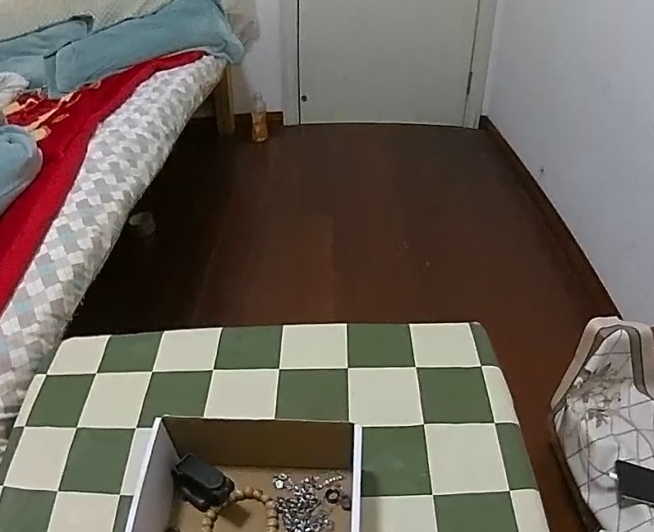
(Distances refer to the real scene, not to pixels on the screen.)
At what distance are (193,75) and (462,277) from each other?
1.10 meters

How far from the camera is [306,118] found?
241.2 cm

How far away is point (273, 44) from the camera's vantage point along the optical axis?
7.154 feet

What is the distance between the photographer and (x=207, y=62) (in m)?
1.75

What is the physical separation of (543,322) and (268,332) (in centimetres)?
93.2

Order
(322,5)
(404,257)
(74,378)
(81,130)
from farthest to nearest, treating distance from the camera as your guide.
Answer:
(322,5) → (404,257) → (81,130) → (74,378)

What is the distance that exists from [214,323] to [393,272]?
52.0cm

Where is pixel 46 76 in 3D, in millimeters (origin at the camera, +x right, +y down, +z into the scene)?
(-1159, -860, 1785)

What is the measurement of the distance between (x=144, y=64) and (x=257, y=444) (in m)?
1.67

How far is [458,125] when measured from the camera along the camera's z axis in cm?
242.9

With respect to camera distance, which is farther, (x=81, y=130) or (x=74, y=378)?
(x=81, y=130)

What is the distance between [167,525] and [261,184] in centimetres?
161.1

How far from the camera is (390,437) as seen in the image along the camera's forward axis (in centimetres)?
47.8

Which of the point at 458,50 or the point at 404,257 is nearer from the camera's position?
the point at 404,257

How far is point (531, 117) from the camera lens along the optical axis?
1812mm

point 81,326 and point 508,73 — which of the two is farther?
point 508,73

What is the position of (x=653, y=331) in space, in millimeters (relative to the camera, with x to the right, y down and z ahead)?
(588, 90, 779)

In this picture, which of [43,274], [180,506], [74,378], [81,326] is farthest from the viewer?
[81,326]

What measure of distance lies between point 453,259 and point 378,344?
0.98 metres

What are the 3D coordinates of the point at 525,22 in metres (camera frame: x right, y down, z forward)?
(0.739, -1.032, 1.778)

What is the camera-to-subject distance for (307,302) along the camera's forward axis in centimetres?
133.8

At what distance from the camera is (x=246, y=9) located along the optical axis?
2.03 metres

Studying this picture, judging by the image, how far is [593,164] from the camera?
52.77 inches
